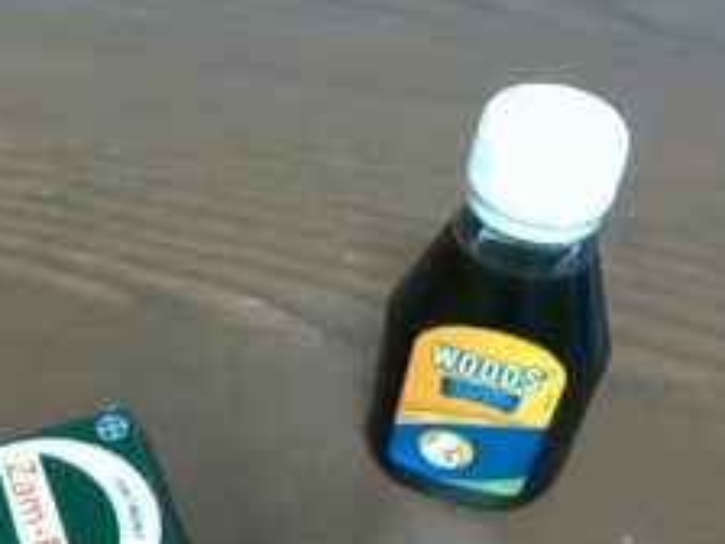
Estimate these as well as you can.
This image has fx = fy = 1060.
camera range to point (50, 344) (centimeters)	31
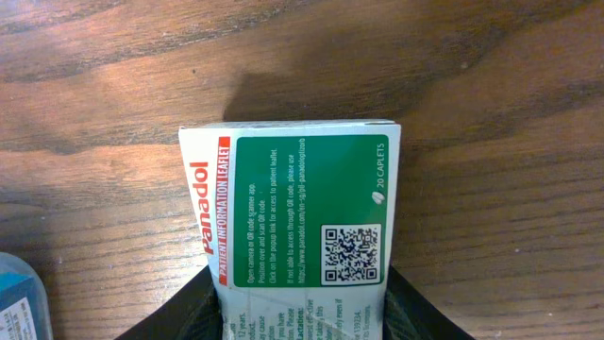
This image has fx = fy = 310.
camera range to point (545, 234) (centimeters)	9
